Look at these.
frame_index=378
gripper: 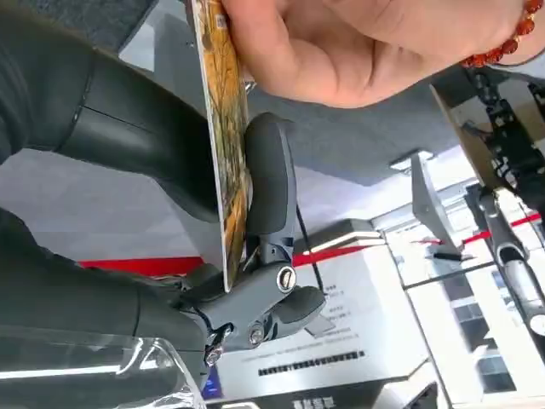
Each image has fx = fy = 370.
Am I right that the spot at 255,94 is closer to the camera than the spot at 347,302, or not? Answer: Yes.
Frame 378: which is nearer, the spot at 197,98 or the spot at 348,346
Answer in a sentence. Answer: Of the spot at 348,346 and the spot at 197,98, the one nearer the lens is the spot at 197,98.
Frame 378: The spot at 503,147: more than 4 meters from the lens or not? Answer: No.
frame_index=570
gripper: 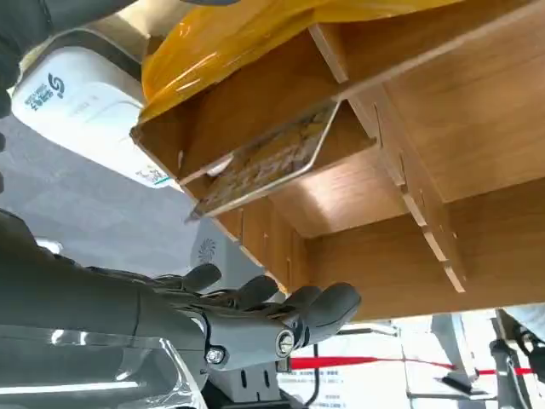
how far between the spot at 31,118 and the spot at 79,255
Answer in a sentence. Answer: From the spot at 31,118 to the spot at 79,255 it is 3.1 meters.
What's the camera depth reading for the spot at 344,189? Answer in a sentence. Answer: The camera is separated from the spot at 344,189 by 0.2 meters.
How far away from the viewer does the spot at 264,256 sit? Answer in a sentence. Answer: In camera coordinates, the spot at 264,256 has a depth of 0.2 meters.
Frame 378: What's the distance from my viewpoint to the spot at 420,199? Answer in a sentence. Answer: The picture puts the spot at 420,199 at a depth of 3.4 meters.
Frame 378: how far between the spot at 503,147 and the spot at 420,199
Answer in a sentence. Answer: A string stretched from the spot at 503,147 to the spot at 420,199 would measure 1.8 meters.
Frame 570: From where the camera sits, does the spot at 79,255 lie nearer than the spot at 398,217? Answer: No.
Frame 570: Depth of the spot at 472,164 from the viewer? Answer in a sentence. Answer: The estimated depth of the spot at 472,164 from the camera is 0.2 meters.
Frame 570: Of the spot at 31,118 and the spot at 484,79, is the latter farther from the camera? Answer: No.
